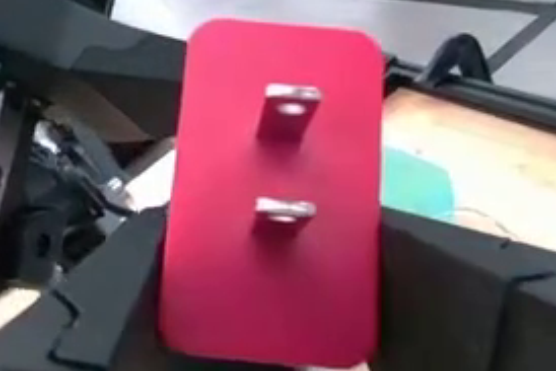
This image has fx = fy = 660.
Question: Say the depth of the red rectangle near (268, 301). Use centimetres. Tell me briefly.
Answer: The red rectangle near (268, 301) appears at a camera distance of 8.5 centimetres.

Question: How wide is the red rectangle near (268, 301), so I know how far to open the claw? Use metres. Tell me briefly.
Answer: The real width of the red rectangle near (268, 301) is roughly 0.027 metres.

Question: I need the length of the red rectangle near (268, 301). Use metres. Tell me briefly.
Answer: Judging from the image, the red rectangle near (268, 301) is about 0.045 metres long.

